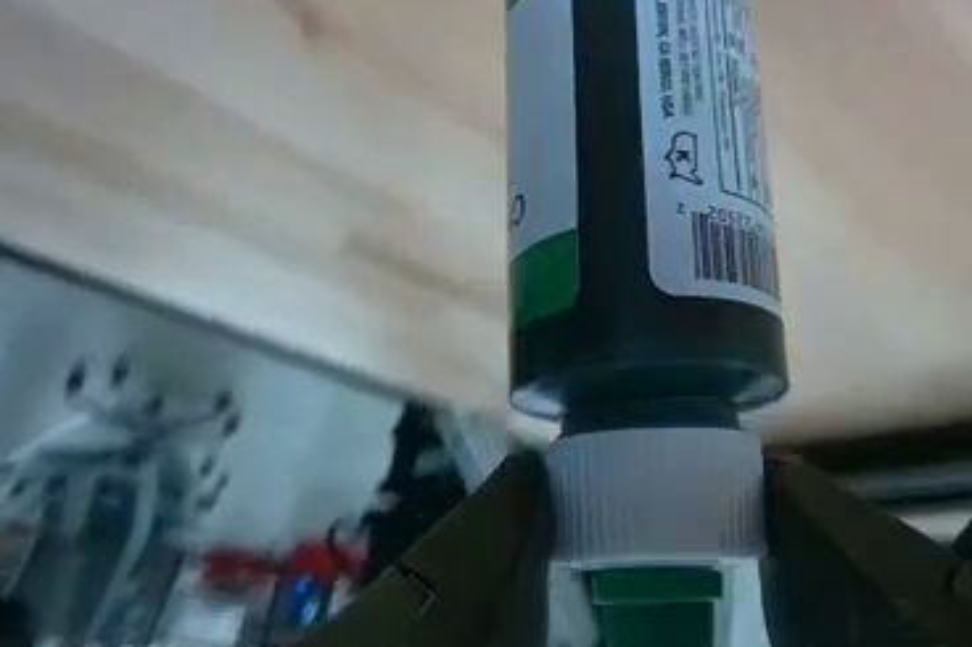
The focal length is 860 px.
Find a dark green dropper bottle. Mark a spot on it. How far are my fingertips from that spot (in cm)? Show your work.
Where the fingertips would meet: at (671, 502), depth ≈ 10.9 cm
Dark green dropper bottle: at (640, 136), depth ≈ 9.6 cm
Ahead = object depth − fingertip depth = 9.6 − 10.9 = -1.3 cm
Right of the fingertips ≈ -0.5 cm
Down from the fingertips ≈ -4.3 cm
Straight-line distance = √(ahead² + right² + down²) = √((-1.3)² + (-0.5)² + (-4.3)²) = 4.5 cm
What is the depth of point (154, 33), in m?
0.181
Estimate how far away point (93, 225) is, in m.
0.269
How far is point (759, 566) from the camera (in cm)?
10.7
